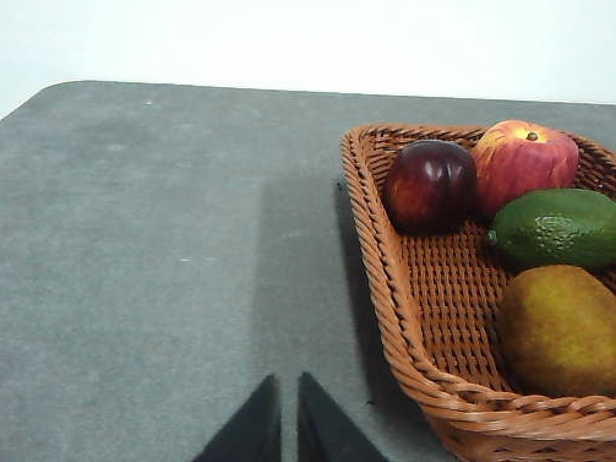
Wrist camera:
Which half of the frame is the better place to drop a tool that must not touch the green fruit at <560, 227>, right or left?
[a] right
[b] left
b
For someone opposite the camera, to bring the golden oval fruit closer to the dark purple fruit at <429, 185>, should I say move it to your left or right?
[a] right
[b] left
a
Suppose someone pokes the red apple so it slides right in the picture; does it go toward the centre or away from the centre of the frame?
[a] away from the centre
[b] toward the centre
a
Seen from the camera, does reaching the golden oval fruit from its right put the hand between the dark purple fruit at <429, 185> and the golden oval fruit?
[a] yes
[b] no
b
